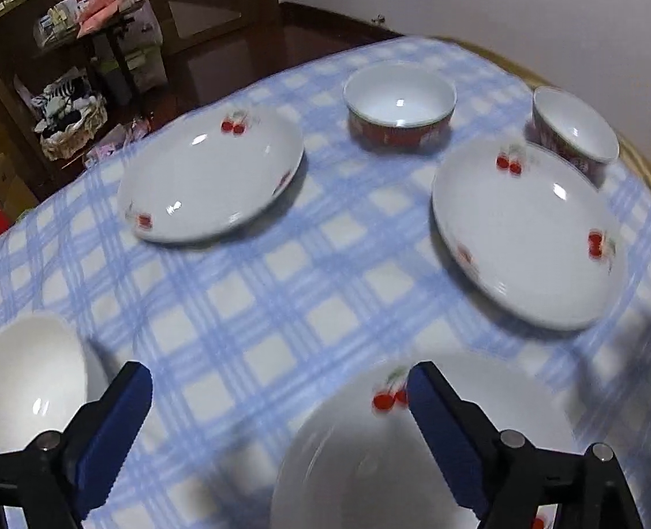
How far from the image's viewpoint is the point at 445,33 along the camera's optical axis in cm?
118.2

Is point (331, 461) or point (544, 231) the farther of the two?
point (544, 231)

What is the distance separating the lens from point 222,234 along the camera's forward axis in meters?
0.270

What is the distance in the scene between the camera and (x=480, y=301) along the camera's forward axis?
0.243 metres

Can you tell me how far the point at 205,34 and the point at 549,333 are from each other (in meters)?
2.086

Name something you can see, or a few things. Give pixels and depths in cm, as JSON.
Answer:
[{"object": "blue checked cloth", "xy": [262, 297], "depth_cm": 25.3}, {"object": "plain white bowl", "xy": [25, 389], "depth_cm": 19.6}, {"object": "white cherry-print plate", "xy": [400, 516], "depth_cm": 17.1}]

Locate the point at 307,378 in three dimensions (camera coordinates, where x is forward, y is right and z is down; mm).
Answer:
(225, -11, 74)

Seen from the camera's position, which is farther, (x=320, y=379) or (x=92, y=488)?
(x=320, y=379)

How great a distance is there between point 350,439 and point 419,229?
0.165 m

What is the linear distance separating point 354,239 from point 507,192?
0.517ft

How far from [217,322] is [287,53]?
5.375 feet

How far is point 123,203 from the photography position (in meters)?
0.297

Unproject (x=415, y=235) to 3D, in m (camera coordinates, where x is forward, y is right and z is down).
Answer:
(0.273, 0.071, -0.023)

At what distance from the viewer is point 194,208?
1.017 ft

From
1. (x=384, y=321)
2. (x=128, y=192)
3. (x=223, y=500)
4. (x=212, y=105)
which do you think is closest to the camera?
(x=223, y=500)

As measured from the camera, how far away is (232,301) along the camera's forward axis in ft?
0.828

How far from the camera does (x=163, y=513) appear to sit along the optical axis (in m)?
0.173

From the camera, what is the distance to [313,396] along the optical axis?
218mm
